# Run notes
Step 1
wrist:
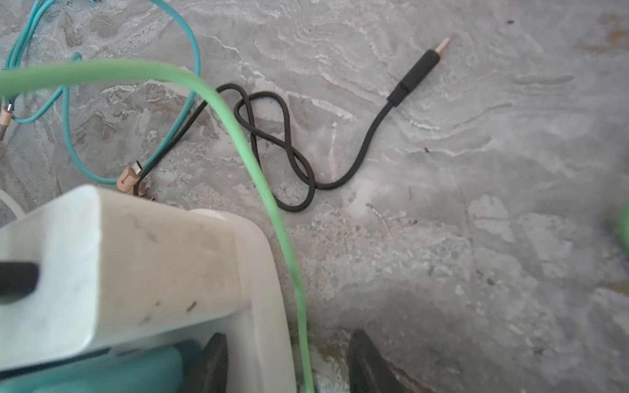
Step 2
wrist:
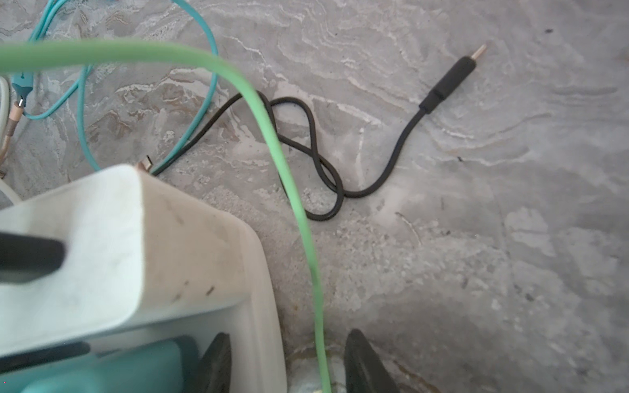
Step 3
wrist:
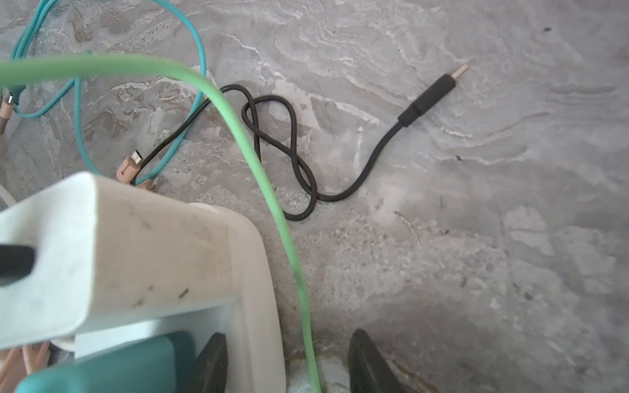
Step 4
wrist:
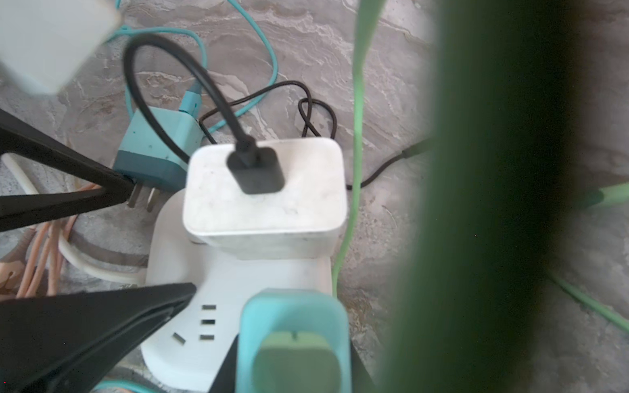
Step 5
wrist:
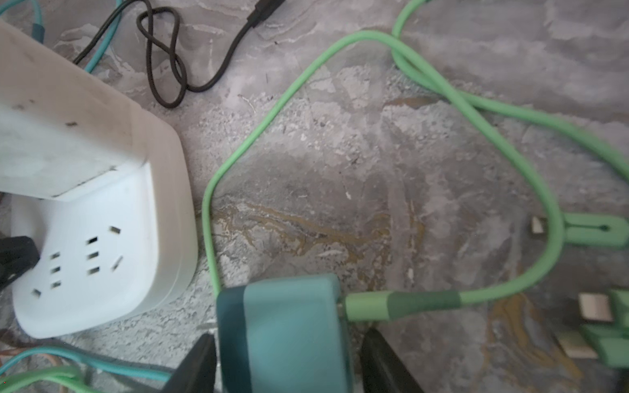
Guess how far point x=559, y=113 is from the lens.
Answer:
10.7 centimetres
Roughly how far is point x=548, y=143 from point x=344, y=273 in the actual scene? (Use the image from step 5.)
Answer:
8.5 centimetres
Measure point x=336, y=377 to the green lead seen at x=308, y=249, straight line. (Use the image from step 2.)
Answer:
5.0 centimetres
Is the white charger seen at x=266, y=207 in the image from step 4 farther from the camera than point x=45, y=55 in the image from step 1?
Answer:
nope
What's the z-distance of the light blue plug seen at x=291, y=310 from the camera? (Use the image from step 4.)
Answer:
6.4 centimetres
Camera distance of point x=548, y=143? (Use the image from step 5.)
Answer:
10.6 centimetres
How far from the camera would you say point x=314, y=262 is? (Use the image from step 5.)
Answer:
11.9 centimetres
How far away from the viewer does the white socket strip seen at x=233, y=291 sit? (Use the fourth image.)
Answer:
13.3 centimetres
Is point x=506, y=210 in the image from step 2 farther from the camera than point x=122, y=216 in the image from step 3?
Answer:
yep
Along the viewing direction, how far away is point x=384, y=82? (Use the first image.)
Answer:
12.8 centimetres
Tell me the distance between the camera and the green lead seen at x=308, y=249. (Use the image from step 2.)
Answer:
12.6 centimetres
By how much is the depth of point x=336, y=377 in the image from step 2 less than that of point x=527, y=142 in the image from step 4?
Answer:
7.8 centimetres
